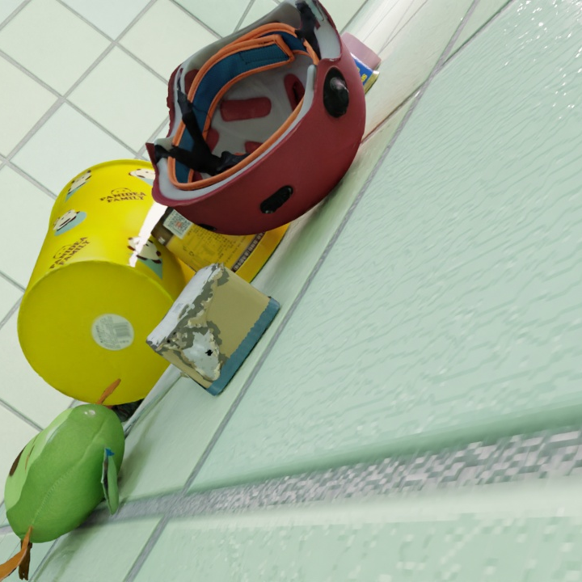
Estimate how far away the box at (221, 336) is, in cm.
61.0
